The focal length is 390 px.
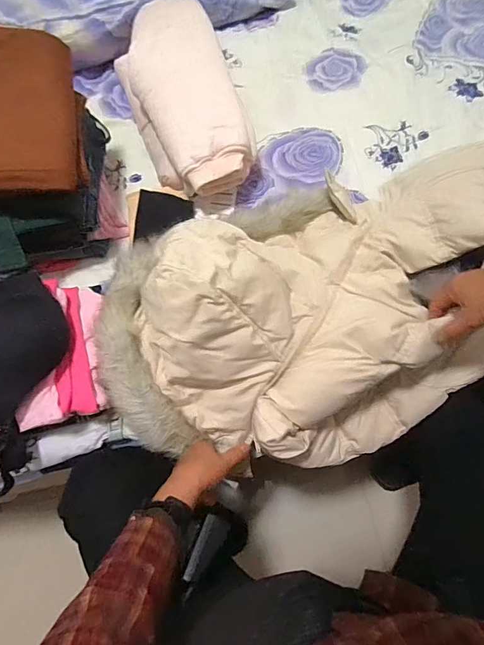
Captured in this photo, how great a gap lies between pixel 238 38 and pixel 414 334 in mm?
771

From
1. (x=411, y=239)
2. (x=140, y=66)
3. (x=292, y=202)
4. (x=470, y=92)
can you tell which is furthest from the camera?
(x=470, y=92)

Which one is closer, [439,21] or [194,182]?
[194,182]

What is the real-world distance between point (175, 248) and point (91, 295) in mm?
195

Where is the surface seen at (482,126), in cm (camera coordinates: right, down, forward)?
(44.9, -36.4, 71.6)

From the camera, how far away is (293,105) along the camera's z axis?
77.6 cm

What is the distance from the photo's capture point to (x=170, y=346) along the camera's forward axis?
0.469 meters

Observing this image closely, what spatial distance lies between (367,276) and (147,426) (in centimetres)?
35.2

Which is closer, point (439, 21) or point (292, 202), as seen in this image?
point (292, 202)

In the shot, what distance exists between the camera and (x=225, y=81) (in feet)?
2.044

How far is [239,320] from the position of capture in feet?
1.535

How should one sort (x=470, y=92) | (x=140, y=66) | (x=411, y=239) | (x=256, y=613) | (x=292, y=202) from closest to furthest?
(x=256, y=613), (x=411, y=239), (x=292, y=202), (x=140, y=66), (x=470, y=92)

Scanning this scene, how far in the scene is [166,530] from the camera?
38.9cm

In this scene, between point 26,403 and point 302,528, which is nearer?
point 26,403

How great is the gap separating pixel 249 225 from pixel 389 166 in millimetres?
293

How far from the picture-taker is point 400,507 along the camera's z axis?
2.802ft

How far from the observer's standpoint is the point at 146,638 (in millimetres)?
315

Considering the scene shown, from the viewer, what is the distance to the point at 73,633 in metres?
0.296

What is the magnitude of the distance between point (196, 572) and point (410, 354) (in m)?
0.343

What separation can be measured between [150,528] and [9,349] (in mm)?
304

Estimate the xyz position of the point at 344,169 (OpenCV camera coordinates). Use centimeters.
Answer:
(18.7, -27.5, 70.3)

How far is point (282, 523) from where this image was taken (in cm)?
87.5

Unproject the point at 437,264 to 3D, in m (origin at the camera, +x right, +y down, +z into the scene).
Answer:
(0.255, -0.074, 0.498)
